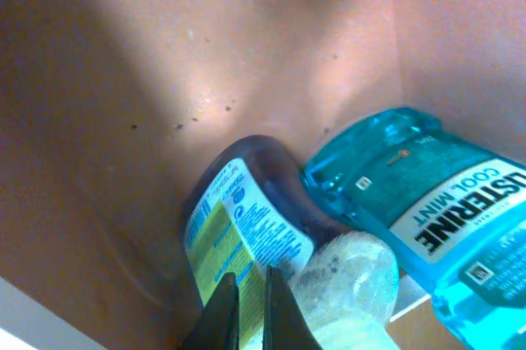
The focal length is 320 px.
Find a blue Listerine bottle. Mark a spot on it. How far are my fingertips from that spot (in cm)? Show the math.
Where the fingertips would meet: at (238, 290), depth: about 9.5 cm
Blue Listerine bottle: at (454, 203), depth: about 12.7 cm
Ahead = object depth - fingertip depth = 12.7 - 9.5 = 3.2 cm
Right of the fingertips: about 8.7 cm
Down from the fingertips: about -2.3 cm
Total distance = sqrt(ahead^2 + right^2 + down^2) = sqrt(3.2^2 + 8.7^2 + (-2.3)^2) = 9.6 cm
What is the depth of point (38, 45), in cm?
12.8
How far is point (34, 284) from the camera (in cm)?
9.4
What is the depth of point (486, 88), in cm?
14.0
